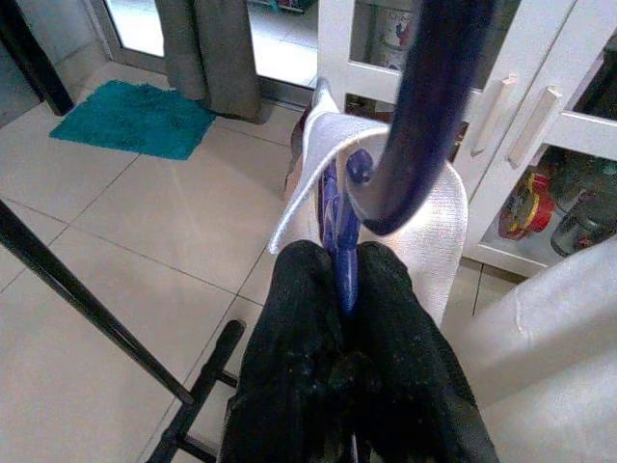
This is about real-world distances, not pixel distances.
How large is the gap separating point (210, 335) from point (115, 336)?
386 millimetres

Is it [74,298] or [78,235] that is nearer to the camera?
[74,298]

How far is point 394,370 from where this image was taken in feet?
0.193

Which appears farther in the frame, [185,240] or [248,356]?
[185,240]

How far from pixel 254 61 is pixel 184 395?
82.0 cm

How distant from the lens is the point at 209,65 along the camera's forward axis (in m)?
1.014

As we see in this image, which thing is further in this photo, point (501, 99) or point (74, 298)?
point (501, 99)

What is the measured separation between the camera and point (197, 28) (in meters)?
0.960

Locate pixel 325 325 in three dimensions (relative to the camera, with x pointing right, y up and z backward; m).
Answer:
(0.003, -0.017, -0.065)

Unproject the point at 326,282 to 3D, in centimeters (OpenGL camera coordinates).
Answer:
(0.3, -1.1, -7.4)

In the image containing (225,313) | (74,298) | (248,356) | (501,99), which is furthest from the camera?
(225,313)

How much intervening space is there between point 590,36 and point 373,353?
60.8 cm

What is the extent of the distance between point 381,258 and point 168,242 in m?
0.949

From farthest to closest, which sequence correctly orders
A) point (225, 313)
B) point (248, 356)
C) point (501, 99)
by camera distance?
point (225, 313), point (501, 99), point (248, 356)

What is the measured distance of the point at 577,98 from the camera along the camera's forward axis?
56.6cm

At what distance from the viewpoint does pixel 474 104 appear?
2.004 feet

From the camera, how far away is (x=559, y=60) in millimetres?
521

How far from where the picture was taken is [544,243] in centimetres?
86.6

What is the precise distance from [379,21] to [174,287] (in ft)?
2.289

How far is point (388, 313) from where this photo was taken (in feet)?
0.220

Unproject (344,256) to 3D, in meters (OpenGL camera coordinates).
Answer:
(0.007, -0.006, -0.079)

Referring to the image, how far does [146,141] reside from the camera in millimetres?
1149

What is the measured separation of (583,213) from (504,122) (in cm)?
32.9
